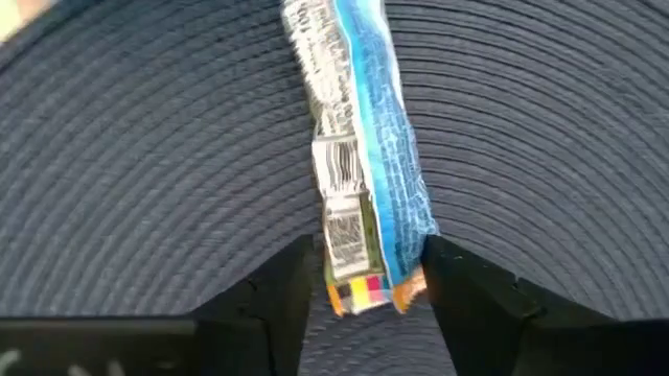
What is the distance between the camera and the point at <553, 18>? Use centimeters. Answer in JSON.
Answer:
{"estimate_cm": 12.4}
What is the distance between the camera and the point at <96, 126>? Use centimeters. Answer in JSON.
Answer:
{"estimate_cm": 11.4}
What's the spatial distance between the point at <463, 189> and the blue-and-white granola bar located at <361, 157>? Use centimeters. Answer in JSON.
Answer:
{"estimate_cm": 4.2}
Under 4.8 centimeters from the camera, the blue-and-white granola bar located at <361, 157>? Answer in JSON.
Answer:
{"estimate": false}
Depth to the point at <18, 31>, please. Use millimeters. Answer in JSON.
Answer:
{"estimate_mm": 115}
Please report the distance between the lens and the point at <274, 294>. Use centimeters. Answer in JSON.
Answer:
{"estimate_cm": 6.6}
